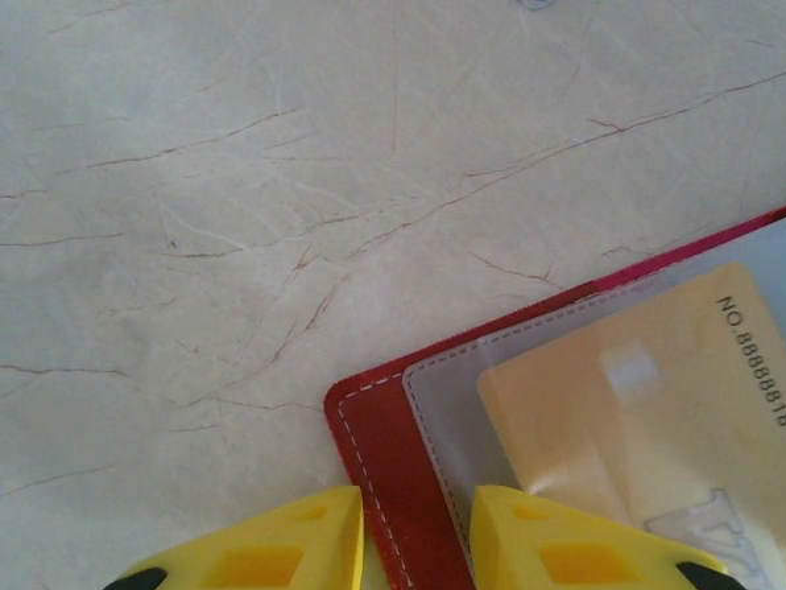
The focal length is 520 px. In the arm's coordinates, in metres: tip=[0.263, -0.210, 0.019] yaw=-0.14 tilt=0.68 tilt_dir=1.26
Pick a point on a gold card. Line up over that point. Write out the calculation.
Gold card: pixel (669, 419)
Going straight down, the gripper lands at: (417, 512)
Error right in the picture ~ 0.047 m
Error up in the picture ~ 0.017 m
Picture right, in the arm's axes = (cos(yaw), sin(yaw)) = (cos(-0.14), sin(-0.14)) = (0.990, -0.140)
Picture up, in the arm's axes = (-sin(yaw), cos(yaw)) = (0.140, 0.990)
Move = error right * picture right + error up * picture up = 0.047 * (0.990, -0.140) + 0.017 * (0.140, 0.990) = (0.049, 0.010) m
New position = tip + move = (0.263, -0.210) + (0.049, 0.010) = (0.312, -0.200) m
Length of the move = sqrt(0.049**2 + 0.010**2) = 0.050 m
Lined up already (within 0.02 m)? 0.050 >= 0.02, so no
